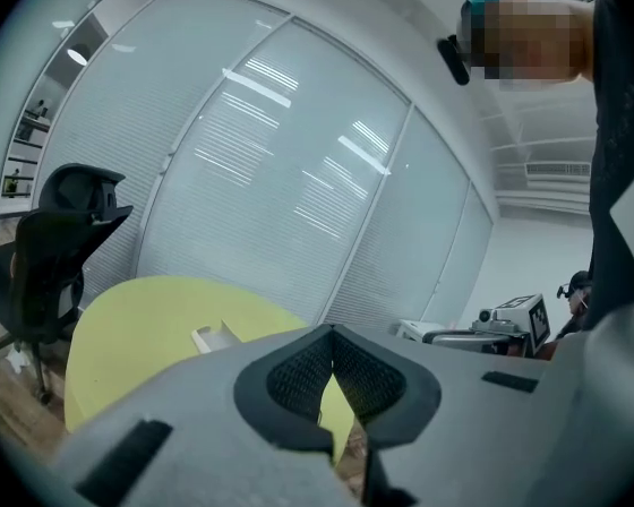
The depth of pixel 224,249 is 784 millimeters.
The 3D distance between pixel 368,191 and pixel 464,252 comes to 1406 millimeters.
The range from the camera to pixel 283,161 is 779 millimeters.
The depth of pixel 368,191 is 957 millimeters.
The photo places pixel 408,334 at a depth of 1158 millimeters.
In this image, the depth of pixel 403,334 is roughly 1193 millimeters.
Pixel 183,144 has a depth from the camera of 604 millimeters.
